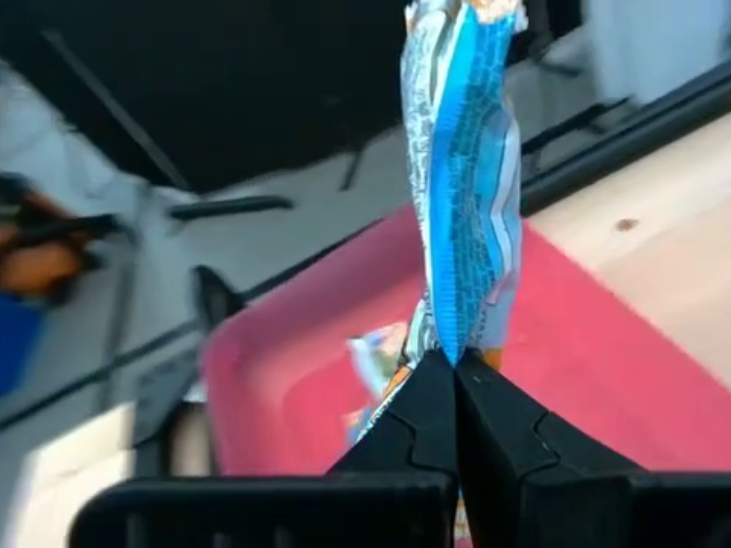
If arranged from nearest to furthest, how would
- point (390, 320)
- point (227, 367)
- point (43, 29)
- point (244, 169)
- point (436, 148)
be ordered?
1. point (436, 148)
2. point (227, 367)
3. point (390, 320)
4. point (43, 29)
5. point (244, 169)

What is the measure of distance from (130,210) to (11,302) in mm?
784

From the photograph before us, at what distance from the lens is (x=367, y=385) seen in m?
0.304

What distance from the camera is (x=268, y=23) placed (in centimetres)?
188.2

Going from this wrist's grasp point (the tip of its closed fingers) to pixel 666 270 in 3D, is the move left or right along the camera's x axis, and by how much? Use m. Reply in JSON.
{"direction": "right", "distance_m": 0.153}

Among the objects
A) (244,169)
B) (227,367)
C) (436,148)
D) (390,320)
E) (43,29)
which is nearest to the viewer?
(436,148)

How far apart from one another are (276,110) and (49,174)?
8.268 feet

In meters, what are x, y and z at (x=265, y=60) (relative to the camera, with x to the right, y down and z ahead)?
(-0.394, -0.851, 1.996)

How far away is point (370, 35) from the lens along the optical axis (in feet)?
6.148

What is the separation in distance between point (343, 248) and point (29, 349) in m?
2.538

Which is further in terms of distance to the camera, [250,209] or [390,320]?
[250,209]

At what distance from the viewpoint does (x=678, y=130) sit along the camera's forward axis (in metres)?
0.323

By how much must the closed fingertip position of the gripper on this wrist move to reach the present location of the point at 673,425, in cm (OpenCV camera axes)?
(11.1, 4.3, 8.7)

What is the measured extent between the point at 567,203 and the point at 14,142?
4978mm

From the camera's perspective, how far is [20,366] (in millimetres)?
2237

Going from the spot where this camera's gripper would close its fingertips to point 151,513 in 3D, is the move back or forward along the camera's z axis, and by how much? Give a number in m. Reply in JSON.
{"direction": "back", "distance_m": 0.071}

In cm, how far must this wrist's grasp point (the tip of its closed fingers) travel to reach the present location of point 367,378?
20.3

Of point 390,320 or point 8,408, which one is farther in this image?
point 8,408

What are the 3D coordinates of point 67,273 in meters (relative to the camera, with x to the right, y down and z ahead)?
(-1.463, -0.003, 2.516)

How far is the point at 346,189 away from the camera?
2094 millimetres

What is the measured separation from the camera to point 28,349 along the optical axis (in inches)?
90.77

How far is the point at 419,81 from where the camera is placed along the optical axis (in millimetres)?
106

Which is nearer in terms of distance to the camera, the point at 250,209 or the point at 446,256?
the point at 446,256

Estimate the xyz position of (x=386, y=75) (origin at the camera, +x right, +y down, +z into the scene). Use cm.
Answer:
(8.5, -80.1, 199.2)

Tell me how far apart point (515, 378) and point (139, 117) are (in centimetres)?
238.4

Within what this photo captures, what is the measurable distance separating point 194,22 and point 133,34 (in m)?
0.259

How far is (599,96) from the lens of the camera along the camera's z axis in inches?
65.80
